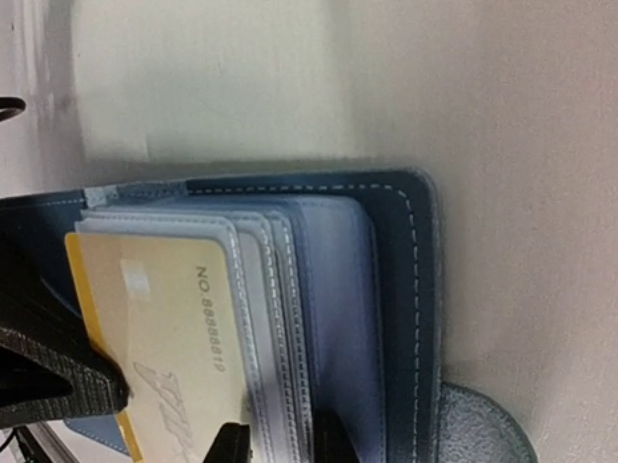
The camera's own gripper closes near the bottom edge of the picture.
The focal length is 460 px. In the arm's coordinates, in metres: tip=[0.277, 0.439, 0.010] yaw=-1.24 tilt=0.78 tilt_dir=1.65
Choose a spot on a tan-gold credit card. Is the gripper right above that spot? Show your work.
Tan-gold credit card: at (155, 293)
Where the gripper would land: (275, 436)
Offset right in the image ≈ -0.030 m
Offset up in the image ≈ 0.029 m
Image right, in the arm's axes = (cos(yaw), sin(yaw)) = (cos(-1.24), sin(-1.24)) = (0.325, -0.946)
Image up, in the arm's axes = (-sin(yaw), cos(yaw)) = (0.946, 0.325)
Move = offset right · image right + offset up · image up = -0.030 · (0.325, -0.946) + 0.029 · (0.946, 0.325) = (0.018, 0.038) m
Target = tip + move = (0.277, 0.439) + (0.018, 0.038) = (0.295, 0.477) m
Length of the move = √(0.018² + 0.038²) = 0.042 m
Lined up (within 0.02 m)? 0.042 ≥ 0.02, so no
